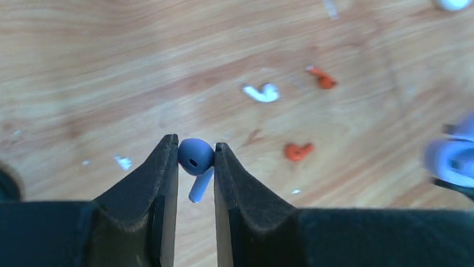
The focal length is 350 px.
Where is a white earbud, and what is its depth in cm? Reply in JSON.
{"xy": [269, 93], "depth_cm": 31.0}
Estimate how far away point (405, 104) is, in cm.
39.0
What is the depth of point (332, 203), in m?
0.34
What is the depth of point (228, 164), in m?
0.11
